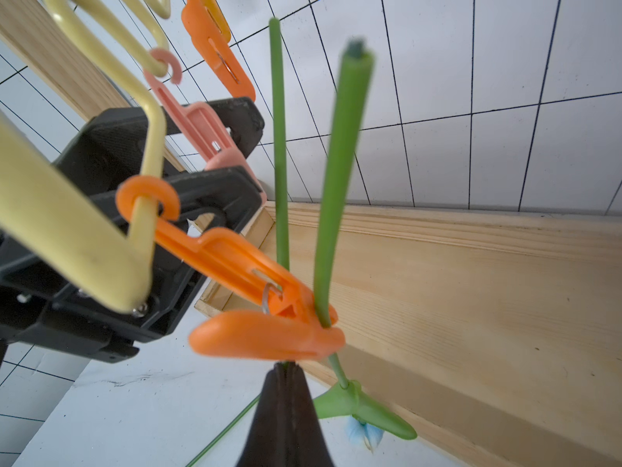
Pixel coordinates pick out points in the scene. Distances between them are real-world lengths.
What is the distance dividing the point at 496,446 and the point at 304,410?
27.1 centimetres

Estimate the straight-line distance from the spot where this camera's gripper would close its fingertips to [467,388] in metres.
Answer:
0.263

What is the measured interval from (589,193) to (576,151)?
0.061 meters

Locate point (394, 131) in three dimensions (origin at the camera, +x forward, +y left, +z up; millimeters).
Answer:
(384, -116, 134)

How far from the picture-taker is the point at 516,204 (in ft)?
1.282

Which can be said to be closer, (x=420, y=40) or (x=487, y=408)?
(x=487, y=408)

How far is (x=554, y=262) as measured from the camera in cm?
31.7

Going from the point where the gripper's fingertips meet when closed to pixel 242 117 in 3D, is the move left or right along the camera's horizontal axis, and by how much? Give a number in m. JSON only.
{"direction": "left", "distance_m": 0.023}

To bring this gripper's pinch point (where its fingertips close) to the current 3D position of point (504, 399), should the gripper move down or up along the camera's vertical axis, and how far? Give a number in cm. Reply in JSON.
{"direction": "down", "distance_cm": 9.4}

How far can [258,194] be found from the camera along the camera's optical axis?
98 mm

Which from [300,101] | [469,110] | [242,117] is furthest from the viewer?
[300,101]

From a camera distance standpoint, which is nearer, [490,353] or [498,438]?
[498,438]

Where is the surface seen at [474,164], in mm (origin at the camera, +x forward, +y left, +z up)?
(372, -216, 86)

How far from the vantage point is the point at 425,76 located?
1.044 feet

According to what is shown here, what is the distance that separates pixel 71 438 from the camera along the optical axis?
428 mm

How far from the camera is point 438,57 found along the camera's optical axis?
0.300m

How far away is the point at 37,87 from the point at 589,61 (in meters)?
0.828

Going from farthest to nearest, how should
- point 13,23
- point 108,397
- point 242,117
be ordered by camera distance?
point 108,397
point 13,23
point 242,117

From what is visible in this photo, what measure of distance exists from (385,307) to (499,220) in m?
0.162

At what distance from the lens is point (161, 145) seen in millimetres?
76

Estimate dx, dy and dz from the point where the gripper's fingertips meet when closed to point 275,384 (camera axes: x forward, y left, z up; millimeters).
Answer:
(-13, 2, 6)

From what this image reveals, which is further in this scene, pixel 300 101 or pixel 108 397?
pixel 108 397

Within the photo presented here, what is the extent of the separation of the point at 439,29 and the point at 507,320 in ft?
0.954

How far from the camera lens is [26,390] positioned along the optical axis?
48.9cm

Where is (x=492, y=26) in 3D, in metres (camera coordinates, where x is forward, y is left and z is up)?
(0.266, -0.170, 0.182)

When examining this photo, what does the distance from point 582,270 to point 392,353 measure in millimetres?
211

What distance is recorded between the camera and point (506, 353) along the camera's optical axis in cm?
28.4
